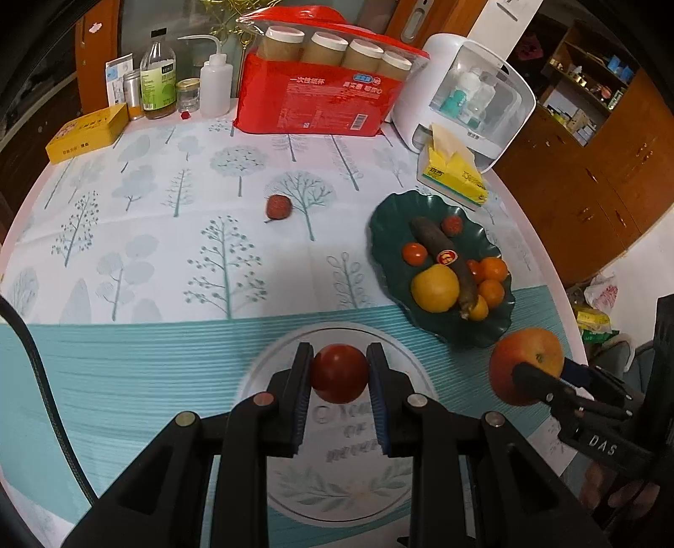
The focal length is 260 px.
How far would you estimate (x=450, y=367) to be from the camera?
0.888 feet

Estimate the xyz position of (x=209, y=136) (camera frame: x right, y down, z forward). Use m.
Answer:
(-0.213, -0.252, 0.347)

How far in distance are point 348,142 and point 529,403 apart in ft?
1.562

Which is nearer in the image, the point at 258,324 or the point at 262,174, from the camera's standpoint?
the point at 258,324

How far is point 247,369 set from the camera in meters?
0.212

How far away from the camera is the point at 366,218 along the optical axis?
0.341 m

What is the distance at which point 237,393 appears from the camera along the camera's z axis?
0.655ft

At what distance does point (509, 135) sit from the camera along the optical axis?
16.44 inches

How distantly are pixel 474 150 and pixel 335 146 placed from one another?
0.304 metres

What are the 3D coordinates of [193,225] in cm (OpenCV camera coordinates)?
(-16.5, -7.0, 26.2)

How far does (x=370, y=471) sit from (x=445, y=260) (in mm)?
251

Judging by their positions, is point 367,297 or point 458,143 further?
point 458,143

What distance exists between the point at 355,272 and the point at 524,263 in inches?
15.34

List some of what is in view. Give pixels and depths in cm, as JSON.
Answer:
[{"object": "tablecloth", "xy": [126, 235], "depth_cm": 22.9}, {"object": "small tomato", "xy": [339, 372], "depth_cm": 10.3}, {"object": "green plate", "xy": [501, 324], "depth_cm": 29.5}]

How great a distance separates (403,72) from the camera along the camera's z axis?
324 mm

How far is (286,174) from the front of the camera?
34.2 cm

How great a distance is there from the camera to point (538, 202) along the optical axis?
1.434 metres
